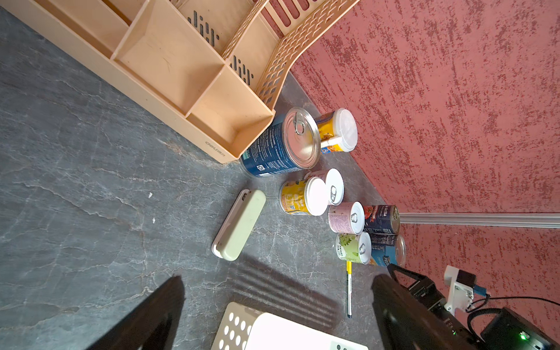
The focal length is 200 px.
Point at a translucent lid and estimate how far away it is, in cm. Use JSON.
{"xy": [302, 139], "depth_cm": 29.3}
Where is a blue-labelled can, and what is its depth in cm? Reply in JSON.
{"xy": [284, 150], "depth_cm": 26.2}
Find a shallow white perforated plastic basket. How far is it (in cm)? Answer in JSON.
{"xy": [251, 330], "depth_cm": 22.2}
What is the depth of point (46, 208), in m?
0.18
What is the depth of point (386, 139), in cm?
58.3
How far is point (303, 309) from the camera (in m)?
0.40
